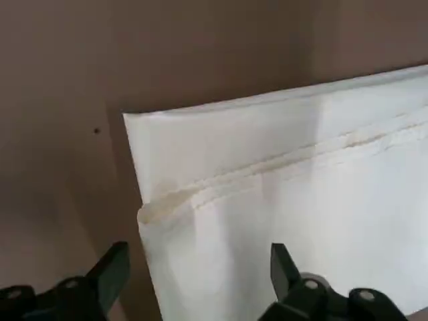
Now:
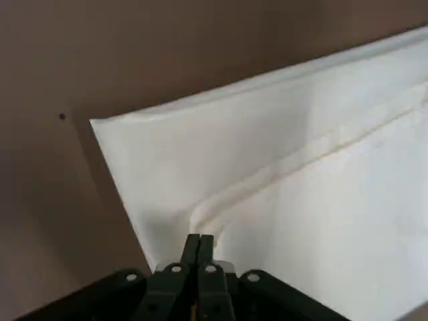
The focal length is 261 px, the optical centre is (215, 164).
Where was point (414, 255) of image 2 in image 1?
[416, 270]
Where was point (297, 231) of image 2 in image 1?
[306, 244]
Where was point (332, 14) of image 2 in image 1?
[342, 46]
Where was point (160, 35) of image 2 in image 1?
[191, 63]
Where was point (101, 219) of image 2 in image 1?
[128, 227]
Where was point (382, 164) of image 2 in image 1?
[386, 182]
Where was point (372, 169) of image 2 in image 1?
[377, 187]
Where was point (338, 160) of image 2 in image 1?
[346, 177]
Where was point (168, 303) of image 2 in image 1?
on the gripper
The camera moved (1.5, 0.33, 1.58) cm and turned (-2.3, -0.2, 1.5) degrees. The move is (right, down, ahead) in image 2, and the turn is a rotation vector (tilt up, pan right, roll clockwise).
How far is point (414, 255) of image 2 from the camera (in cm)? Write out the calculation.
Same point in image 1: (416, 270)
Lens distortion: small
Corrected for the turn = (416, 270) rotated by (2.3, 0.2, -1.5) degrees = (417, 253)
Parallax in x = 417 - 414 = 3 px, too small to triangulate
Estimated depth ~ 26.5 cm
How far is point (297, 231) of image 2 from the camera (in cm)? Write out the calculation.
Same point in image 1: (306, 244)
Lens distortion: small
Corrected for the turn = (306, 244) rotated by (2.3, 0.2, -1.5) degrees = (308, 230)
Parallax in x = 308 - 297 = 11 px
Pixels from centre = 308 - 215 = 93 px
Depth = (focal length * move right - pixels from centre * move ahead) / parallax = (261 * 1.5 - 93 * 1.58) / 11 = (391.5 - 146.94) / 11 = 244.56 / 11 = 22.2 cm
